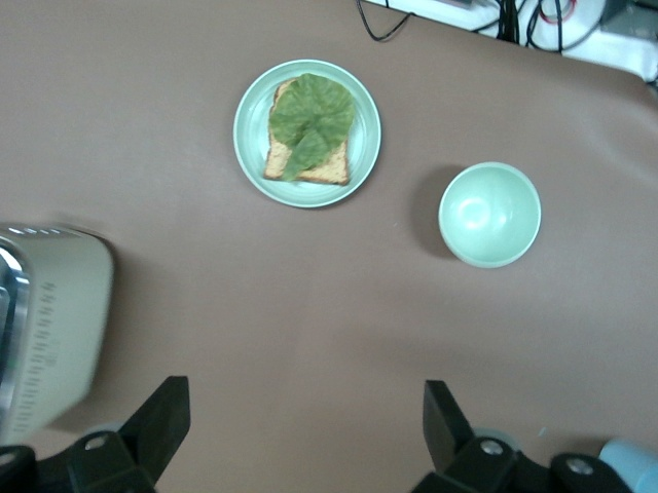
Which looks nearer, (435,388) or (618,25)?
(435,388)

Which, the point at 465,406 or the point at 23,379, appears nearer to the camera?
the point at 23,379

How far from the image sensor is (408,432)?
23.20 inches

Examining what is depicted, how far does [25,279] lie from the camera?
393 mm

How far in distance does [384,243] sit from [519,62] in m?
0.325

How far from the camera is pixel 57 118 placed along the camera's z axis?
0.556 m

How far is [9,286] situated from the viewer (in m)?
0.390

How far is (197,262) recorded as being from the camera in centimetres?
57.1

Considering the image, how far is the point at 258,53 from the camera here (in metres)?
0.558

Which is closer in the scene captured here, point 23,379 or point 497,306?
point 23,379

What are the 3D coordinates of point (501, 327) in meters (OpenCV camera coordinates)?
(0.249, 0.112, 0.585)

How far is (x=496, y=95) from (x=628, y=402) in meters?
0.499

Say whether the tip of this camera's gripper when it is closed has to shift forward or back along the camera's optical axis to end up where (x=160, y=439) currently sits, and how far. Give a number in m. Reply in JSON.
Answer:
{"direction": "back", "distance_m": 0.038}

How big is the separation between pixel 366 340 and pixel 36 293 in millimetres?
404

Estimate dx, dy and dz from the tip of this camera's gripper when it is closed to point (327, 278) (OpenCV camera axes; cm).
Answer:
(0.3, -2.2, 41.2)

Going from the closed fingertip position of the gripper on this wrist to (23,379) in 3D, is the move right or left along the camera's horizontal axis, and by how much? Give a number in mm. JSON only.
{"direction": "left", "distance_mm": 311}

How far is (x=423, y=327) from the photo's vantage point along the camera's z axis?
58.2 centimetres

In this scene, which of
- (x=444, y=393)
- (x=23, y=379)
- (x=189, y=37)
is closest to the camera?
(x=444, y=393)

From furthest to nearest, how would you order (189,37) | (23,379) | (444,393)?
(189,37) → (23,379) → (444,393)

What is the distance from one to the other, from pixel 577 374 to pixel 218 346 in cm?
53.4

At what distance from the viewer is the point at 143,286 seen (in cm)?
57.0

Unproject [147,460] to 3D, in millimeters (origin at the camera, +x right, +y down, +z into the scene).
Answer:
(-55, 62, 117)

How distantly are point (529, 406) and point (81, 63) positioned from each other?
0.816 metres

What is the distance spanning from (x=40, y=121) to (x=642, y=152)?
86.4cm

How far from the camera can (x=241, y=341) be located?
57.8 centimetres

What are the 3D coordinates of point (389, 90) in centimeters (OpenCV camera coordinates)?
(8.1, -22.7, 56.4)

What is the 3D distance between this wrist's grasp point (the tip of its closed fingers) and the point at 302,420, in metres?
0.462
